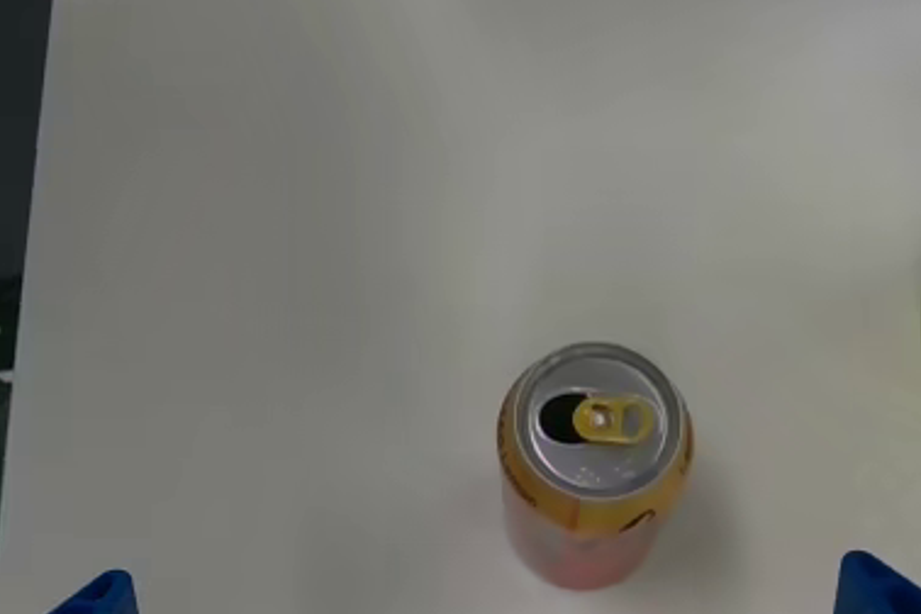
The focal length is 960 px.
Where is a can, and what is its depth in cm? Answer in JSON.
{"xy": [588, 459], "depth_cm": 30.5}
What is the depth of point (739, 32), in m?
0.551
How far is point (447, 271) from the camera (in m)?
0.476
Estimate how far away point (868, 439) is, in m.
0.432
